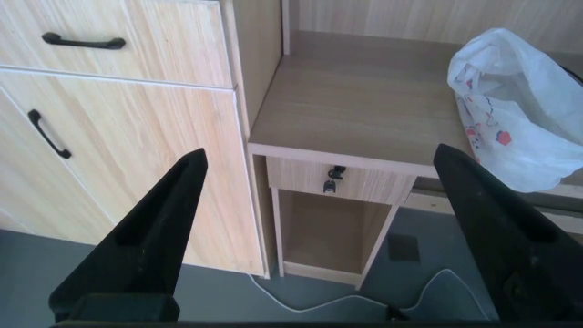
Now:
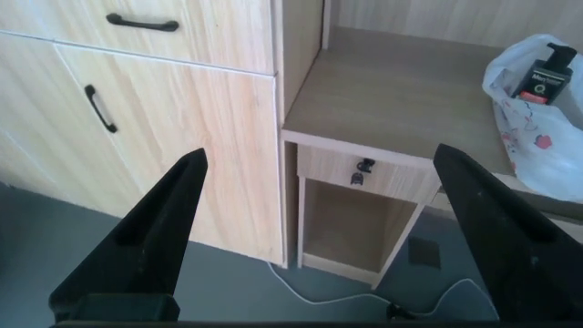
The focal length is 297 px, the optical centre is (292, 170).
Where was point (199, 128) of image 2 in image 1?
[160, 147]
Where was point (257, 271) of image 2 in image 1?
[239, 285]
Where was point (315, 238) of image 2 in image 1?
[295, 246]
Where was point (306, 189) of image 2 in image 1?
[280, 200]
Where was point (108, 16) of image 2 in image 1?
[45, 36]
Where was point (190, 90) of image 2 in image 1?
[147, 109]
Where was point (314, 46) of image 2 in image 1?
[276, 52]
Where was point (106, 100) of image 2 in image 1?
[54, 125]
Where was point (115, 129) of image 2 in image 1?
[69, 155]
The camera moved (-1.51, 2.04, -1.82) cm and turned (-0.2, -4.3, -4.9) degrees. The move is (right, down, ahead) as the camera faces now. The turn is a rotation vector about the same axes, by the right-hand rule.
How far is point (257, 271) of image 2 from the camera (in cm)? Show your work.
Same point in image 1: (239, 285)
Lens distortion: small
With the camera's turn undone = (239, 285) rotated by (0.2, 4.3, 4.9) degrees = (252, 279)
Shift in y = 279 - 271 = 8 px, too small to triangulate
Depth ~ 107.8 cm
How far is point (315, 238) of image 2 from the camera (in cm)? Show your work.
Same point in image 1: (295, 246)
Lens distortion: small
With the camera's turn undone = (295, 246) rotated by (0.2, 4.3, 4.9) degrees = (311, 246)
Shift in y = 246 - 238 = 8 px, too small to triangulate
Depth ~ 103.0 cm
